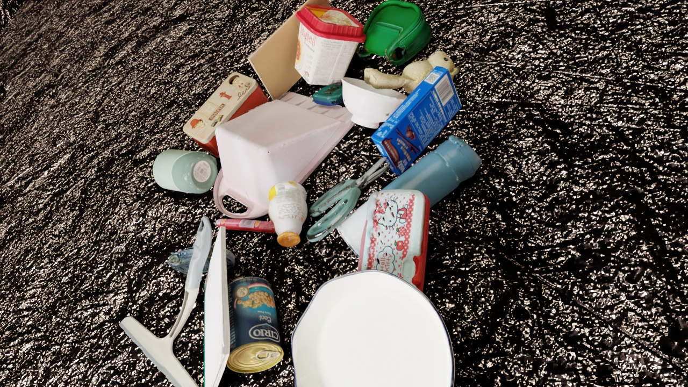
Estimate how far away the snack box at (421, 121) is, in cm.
76.2
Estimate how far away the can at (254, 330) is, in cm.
68.8
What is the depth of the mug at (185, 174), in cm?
98.2
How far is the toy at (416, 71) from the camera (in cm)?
82.2
